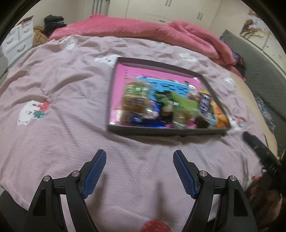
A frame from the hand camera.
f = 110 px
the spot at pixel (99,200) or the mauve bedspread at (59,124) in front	the spot at pixel (99,200)
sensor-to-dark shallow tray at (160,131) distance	18.0 cm
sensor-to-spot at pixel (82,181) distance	6.5 cm
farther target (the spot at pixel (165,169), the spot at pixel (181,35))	the spot at pixel (181,35)
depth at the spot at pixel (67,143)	14.6 cm
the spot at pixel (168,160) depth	17.8 cm
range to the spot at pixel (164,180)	15.7 cm
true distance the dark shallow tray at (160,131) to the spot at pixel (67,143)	15.5 cm
